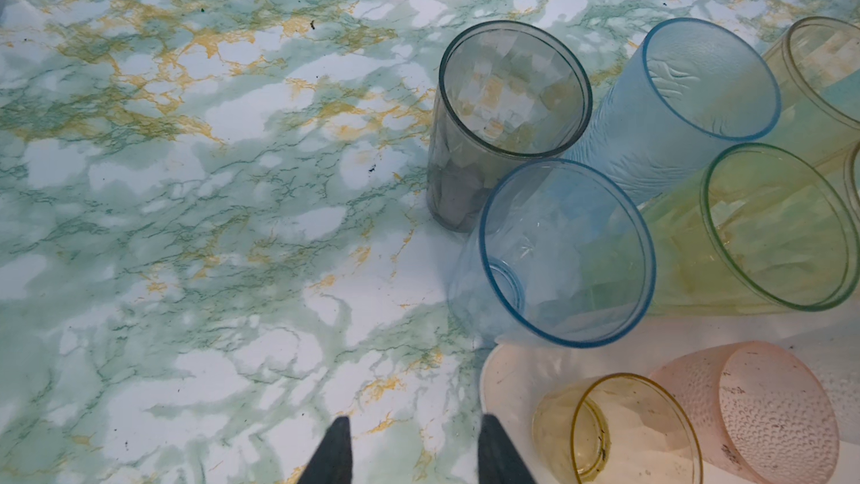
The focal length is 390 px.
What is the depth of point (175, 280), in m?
0.284
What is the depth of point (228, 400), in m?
0.262
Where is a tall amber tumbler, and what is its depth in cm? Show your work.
Position in the image: (843, 79)
Endpoints: (802, 19), (852, 144)
Size in the image = sqrt((852 - 802)^2 + (144 - 19)^2) = 135 px
Actual size: about 8.4 cm
Depth = focal length * actual size / size in the image = 390 * 8.4 / 135 = 24.3 cm
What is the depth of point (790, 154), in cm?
20.6
